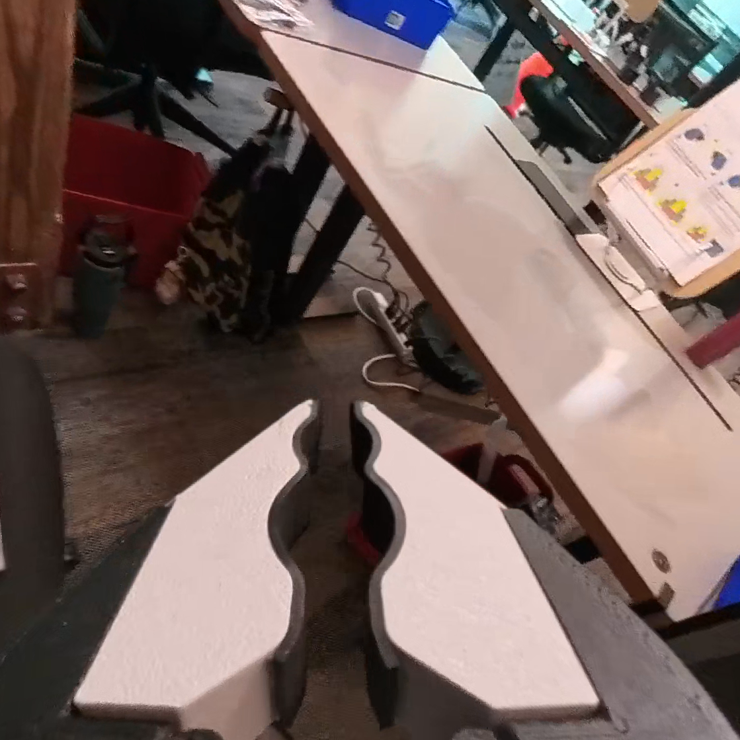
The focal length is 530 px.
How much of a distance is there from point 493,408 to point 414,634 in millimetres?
2053

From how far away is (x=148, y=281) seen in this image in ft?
4.97

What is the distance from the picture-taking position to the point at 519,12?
2.84 metres

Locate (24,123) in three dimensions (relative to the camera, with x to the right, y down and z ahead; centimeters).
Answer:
(-58.7, -40.3, 94.1)

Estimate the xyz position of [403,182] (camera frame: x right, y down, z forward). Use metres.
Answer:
(0.054, -0.325, 1.040)

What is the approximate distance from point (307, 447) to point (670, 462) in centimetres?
98.0

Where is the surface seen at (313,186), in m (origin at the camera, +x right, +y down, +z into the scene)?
(-0.171, -0.504, 1.629)

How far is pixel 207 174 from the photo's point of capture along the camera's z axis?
1.48m

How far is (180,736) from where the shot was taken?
0.175 ft

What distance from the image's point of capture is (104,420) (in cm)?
122.8

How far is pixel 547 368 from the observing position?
904 mm

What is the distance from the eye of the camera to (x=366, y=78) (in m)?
1.24

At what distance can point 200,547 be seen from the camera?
8.0 centimetres

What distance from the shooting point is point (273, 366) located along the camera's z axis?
161.5 centimetres
